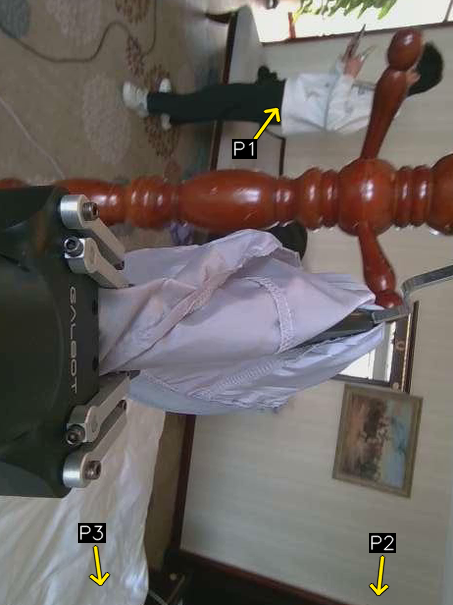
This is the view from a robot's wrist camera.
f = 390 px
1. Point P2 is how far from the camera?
3.14 metres
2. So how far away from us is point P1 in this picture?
2.26 metres
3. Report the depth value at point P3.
1.39 metres
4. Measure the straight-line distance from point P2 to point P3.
2.79 metres
